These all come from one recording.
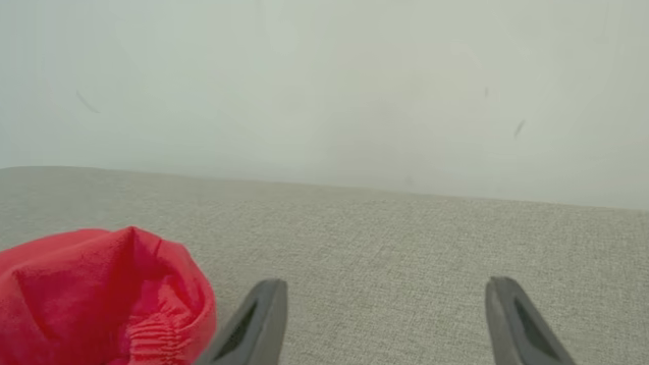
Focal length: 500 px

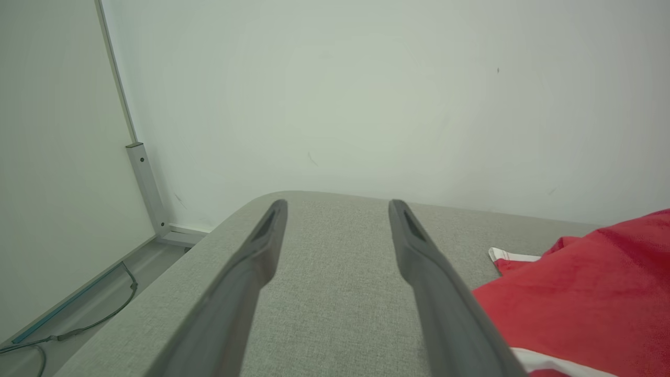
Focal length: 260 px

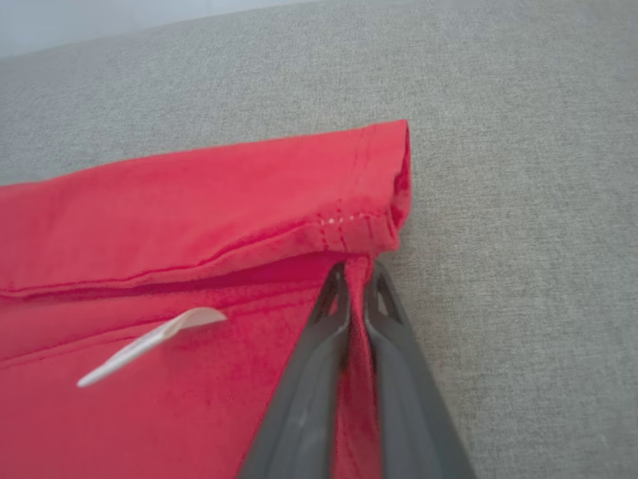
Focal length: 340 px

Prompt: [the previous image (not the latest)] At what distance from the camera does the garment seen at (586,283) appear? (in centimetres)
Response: Roughly 21.6 cm from the viewpoint.

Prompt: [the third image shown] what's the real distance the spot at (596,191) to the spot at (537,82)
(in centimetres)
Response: The distance is about 7.1 cm.

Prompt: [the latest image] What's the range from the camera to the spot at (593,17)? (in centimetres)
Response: Roughly 17.8 cm.

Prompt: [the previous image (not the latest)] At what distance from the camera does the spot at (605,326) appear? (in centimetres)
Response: The spot at (605,326) sits about 18.8 cm away.

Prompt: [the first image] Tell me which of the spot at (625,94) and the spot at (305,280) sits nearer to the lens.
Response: Closer: the spot at (305,280)

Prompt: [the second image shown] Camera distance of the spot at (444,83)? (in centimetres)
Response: 50.2 cm or so.

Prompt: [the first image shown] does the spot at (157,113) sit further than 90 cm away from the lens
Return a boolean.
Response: False

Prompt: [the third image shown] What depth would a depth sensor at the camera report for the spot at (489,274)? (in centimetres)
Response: I'd estimate 12.3 cm.

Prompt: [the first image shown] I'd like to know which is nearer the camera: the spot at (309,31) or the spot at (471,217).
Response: It's the spot at (471,217).

